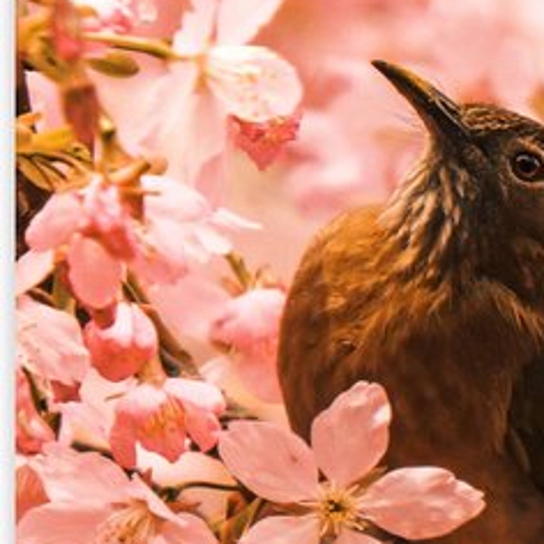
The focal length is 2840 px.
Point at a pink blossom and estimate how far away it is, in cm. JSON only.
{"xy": [346, 499], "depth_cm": 48.9}
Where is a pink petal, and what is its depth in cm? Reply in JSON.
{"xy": [420, 501], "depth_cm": 48.6}
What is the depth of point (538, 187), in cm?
53.3
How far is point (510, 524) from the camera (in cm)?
52.4
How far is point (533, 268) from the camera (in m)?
0.532
